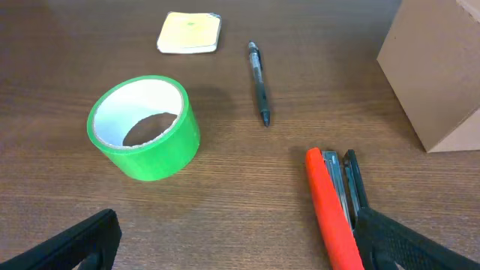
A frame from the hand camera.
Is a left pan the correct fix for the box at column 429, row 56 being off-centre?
no

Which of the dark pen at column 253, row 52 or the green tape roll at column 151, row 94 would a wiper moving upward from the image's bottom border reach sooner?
the green tape roll

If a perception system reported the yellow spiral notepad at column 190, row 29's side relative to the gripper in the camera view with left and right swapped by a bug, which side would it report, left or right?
right

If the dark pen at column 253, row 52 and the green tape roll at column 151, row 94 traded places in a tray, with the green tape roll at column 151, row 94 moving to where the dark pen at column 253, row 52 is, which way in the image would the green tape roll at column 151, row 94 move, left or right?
right

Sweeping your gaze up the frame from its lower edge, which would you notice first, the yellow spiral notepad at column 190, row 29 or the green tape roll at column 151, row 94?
the green tape roll

